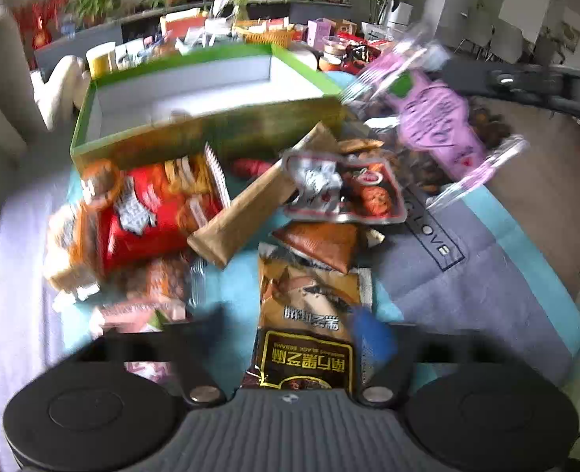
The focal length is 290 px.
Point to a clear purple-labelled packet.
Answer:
[435,121]

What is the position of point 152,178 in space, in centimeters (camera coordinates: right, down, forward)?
(-10.9, -4.6, 21.3)

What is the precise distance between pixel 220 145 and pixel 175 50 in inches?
30.59

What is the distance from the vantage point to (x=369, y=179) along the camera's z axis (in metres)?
0.24

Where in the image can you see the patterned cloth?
[468,259]

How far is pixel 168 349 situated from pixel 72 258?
0.473 feet

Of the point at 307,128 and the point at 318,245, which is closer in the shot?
the point at 318,245

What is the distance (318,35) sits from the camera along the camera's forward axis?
204.7 centimetres

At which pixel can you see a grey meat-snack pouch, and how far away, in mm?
[350,192], 234 mm

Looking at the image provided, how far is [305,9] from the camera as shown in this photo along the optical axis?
1.99 meters

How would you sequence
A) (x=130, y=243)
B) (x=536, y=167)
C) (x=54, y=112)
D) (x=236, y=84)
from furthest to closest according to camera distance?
(x=536, y=167) → (x=54, y=112) → (x=236, y=84) → (x=130, y=243)

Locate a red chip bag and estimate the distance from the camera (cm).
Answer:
[152,219], 19.2 cm

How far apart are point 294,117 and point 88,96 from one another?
10.14 inches

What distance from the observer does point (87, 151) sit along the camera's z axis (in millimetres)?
192

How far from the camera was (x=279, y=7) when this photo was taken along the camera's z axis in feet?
6.25

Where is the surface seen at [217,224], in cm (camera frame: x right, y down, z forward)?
(-4.7, -0.8, 18.8)

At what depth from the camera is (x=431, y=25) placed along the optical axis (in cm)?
299.5

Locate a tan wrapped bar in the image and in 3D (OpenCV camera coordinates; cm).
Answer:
(250, 208), at (-2.7, -1.9, 20.2)

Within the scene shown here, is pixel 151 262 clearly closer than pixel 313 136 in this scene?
Yes

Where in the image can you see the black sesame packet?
(304, 362)

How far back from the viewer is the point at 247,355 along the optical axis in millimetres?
179

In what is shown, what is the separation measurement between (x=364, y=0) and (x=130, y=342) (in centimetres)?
331.4

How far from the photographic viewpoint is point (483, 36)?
2.55m
